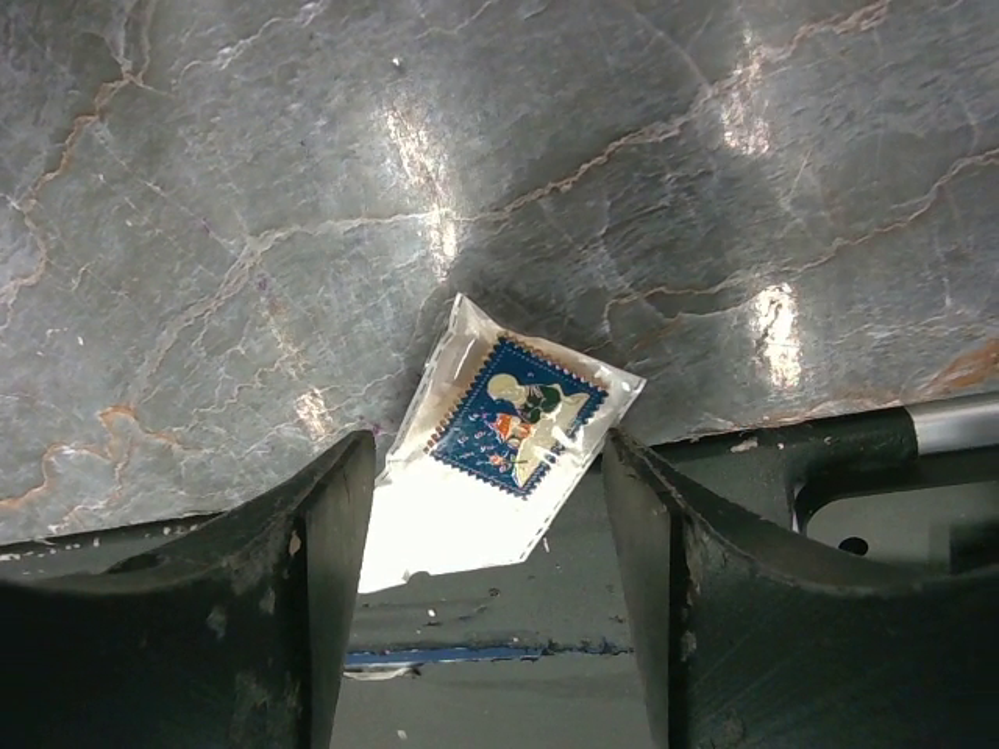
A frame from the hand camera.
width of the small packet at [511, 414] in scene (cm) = 4.6
